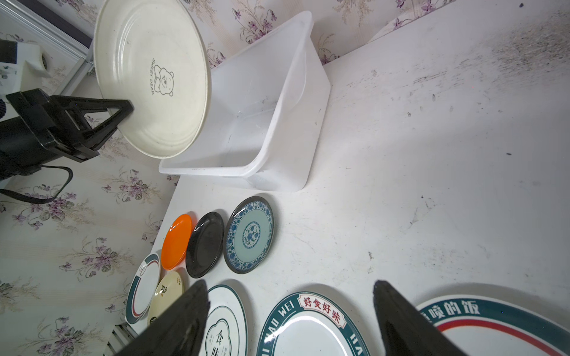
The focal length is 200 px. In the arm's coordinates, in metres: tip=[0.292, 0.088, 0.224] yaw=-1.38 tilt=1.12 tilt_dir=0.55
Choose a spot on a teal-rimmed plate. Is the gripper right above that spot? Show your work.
Teal-rimmed plate: pixel (224, 341)
Spot straight below the gripper: (392, 299)
Error right in the image ~ -0.307 m
Error up in the image ~ -0.064 m
Image right, in the arm's axes = (cos(yaw), sin(yaw)) = (cos(-1.38), sin(-1.38)) = (0.190, -0.982)
Image up, in the arm's axes = (-sin(yaw), cos(yaw)) = (0.982, 0.190)
Move = error right * image right + error up * image up = -0.307 * (0.190, -0.982) + (-0.064) * (0.982, 0.190) = (-0.121, 0.289) m
Goal = tip + move = (0.292, 0.088) + (-0.121, 0.289) = (0.171, 0.377) m
Distance to move = sqrt((-0.121)**2 + 0.289**2) = 0.313 m
Lined up (within 0.02 m)? 0.313 >= 0.02, so no
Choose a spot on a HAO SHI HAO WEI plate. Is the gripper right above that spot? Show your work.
HAO SHI HAO WEI plate: pixel (489, 327)
Spot straight below the gripper: (392, 299)
Error right in the image ~ 0.083 m
Error up in the image ~ -0.022 m
Image right, in the arm's axes = (cos(yaw), sin(yaw)) = (cos(-1.38), sin(-1.38)) = (0.190, -0.982)
Image up, in the arm's axes = (-sin(yaw), cos(yaw)) = (0.982, 0.190)
Move = error right * image right + error up * image up = 0.083 * (0.190, -0.982) + (-0.022) * (0.982, 0.190) = (-0.006, -0.086) m
Goal = tip + move = (0.292, 0.088) + (-0.006, -0.086) = (0.286, 0.002) m
Distance to move = sqrt((-0.006)**2 + (-0.086)**2) = 0.086 m
Lined up (within 0.02 m)? 0.086 >= 0.02, so no
